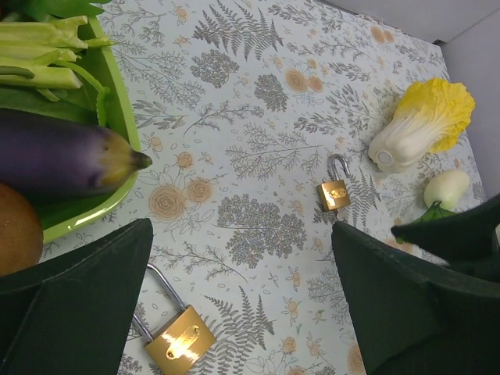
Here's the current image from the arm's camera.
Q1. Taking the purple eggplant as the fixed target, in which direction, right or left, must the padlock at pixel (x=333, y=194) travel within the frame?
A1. Left

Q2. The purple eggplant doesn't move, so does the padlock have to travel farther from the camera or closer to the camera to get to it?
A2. Closer

